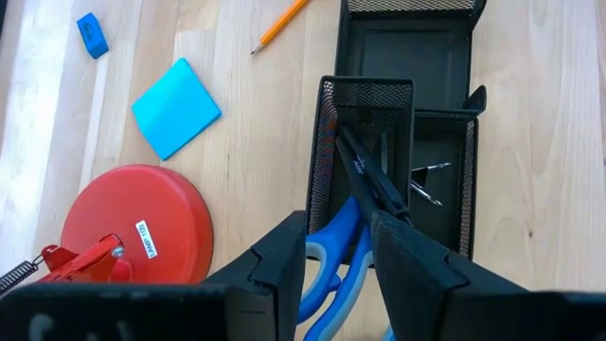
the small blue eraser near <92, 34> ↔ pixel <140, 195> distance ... 20.7 cm
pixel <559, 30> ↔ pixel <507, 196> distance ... 14.3 cm
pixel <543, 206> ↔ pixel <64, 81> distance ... 49.2 cm
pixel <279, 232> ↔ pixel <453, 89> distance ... 23.3 cm
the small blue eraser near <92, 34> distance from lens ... 34.1 cm
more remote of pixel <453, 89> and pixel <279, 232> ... pixel <453, 89>
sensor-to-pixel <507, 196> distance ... 23.9 cm
